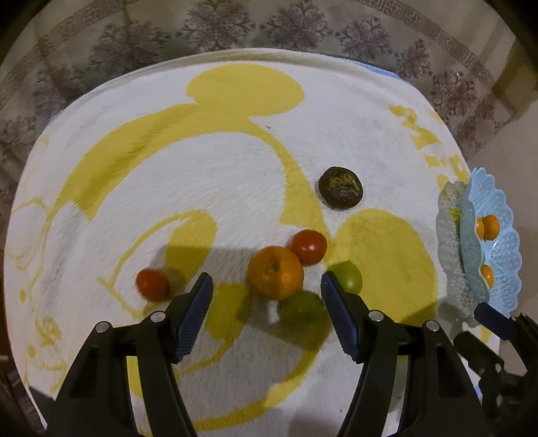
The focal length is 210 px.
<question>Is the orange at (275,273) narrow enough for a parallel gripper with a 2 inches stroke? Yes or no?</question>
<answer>Yes.</answer>
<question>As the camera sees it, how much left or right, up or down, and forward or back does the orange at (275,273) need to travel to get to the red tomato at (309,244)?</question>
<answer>Right 1.0 inches, up 0.6 inches and forward 0.8 inches.</answer>
